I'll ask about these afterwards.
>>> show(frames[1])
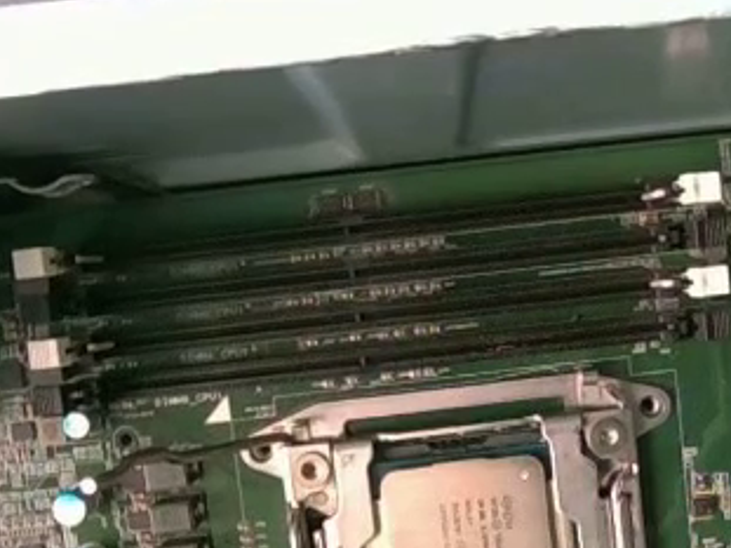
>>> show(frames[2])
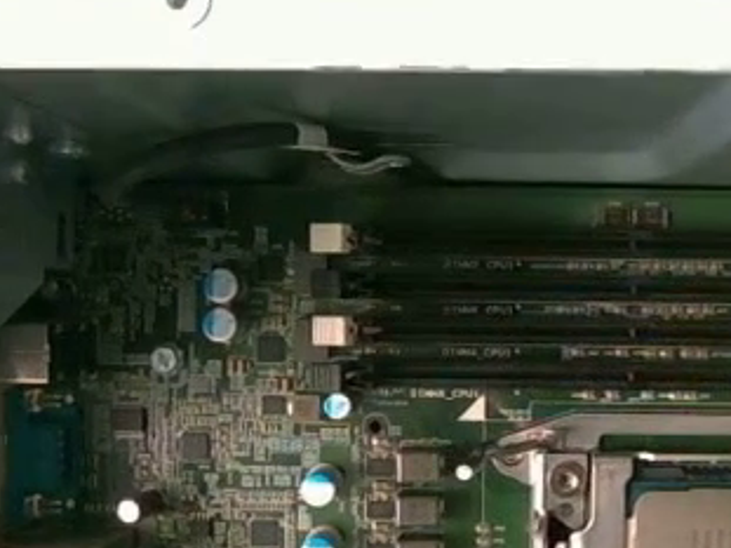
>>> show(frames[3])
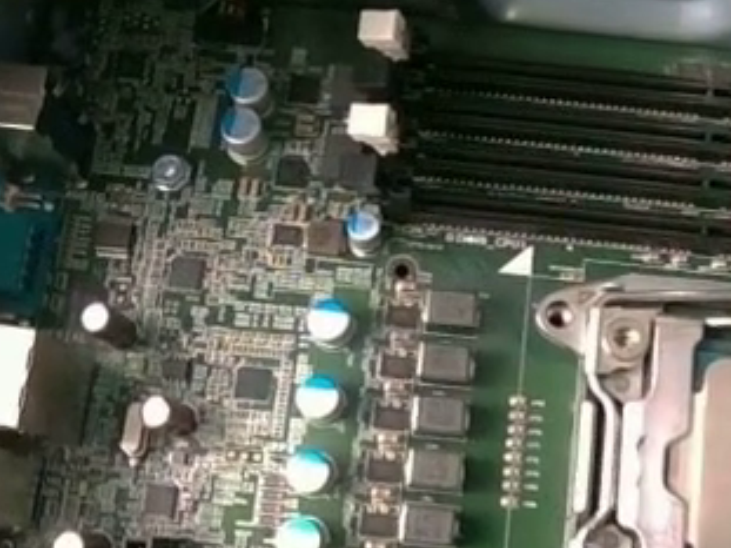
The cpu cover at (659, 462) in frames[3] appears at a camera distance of 17 cm.
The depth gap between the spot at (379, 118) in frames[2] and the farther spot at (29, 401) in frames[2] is 6 cm.
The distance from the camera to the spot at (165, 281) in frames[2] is 23 cm.
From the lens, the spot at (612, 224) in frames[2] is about 21 cm away.
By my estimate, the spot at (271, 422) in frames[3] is 18 cm from the camera.
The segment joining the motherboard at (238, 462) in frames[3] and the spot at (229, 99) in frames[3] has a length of 8 cm.
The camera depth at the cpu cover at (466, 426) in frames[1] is 22 cm.
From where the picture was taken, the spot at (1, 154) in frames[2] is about 16 cm away.
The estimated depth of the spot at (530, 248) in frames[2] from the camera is 22 cm.
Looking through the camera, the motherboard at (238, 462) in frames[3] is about 18 cm away.
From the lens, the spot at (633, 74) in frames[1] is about 15 cm away.
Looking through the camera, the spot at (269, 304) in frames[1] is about 22 cm away.
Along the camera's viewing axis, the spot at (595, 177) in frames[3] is 19 cm out.
